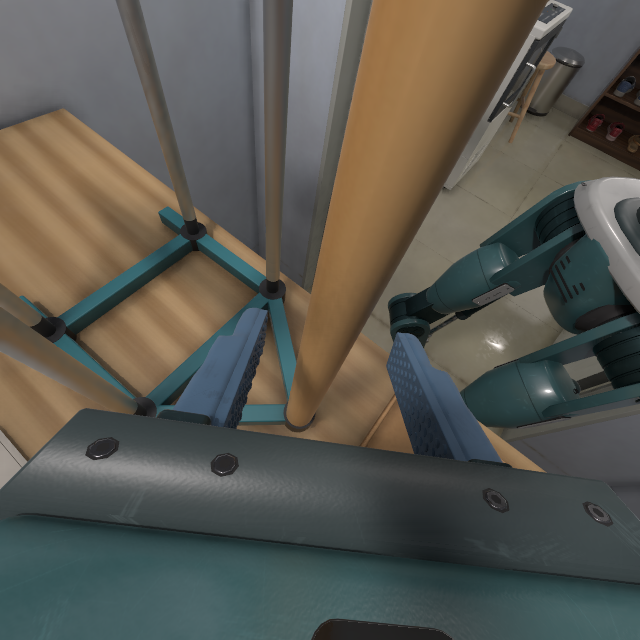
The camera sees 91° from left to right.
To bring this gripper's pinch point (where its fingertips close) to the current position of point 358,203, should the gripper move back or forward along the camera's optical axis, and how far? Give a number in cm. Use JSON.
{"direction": "back", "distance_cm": 7.3}

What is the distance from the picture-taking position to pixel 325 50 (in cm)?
66.5

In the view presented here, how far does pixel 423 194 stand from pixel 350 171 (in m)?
0.018

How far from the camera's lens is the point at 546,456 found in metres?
1.092

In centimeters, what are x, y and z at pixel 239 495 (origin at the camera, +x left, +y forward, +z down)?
(1.3, 5.1, 2.8)

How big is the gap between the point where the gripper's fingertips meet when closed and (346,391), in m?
0.234

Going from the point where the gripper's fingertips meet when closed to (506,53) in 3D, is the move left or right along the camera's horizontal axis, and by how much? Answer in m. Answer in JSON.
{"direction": "right", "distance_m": 0.026}

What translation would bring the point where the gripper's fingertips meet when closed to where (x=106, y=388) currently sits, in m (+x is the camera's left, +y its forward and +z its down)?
(0.162, 0.081, 0.041)

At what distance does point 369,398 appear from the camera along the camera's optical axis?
0.373m

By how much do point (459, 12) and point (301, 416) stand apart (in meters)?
0.274

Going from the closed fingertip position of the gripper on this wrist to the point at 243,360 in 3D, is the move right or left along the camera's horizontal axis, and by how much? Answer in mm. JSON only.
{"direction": "left", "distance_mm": 30}

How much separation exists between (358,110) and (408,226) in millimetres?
30

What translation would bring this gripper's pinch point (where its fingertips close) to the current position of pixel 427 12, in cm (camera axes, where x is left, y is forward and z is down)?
(-1.2, -10.5, -5.5)

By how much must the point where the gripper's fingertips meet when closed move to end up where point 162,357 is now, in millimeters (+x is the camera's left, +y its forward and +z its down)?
(185, 209, 34)

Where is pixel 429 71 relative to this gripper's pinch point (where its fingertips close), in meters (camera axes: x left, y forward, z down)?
(-0.014, -0.100, -0.051)

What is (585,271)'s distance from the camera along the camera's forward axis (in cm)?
45.3

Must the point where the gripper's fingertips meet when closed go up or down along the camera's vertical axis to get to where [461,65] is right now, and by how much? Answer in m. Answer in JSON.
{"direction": "up", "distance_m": 0.051}

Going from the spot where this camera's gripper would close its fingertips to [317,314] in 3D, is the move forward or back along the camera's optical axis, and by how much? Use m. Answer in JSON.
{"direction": "back", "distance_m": 0.019}

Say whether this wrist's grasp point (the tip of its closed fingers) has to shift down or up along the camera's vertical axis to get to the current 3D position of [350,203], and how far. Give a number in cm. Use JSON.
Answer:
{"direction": "up", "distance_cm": 3.9}

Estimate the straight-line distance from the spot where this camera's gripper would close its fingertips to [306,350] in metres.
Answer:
0.021
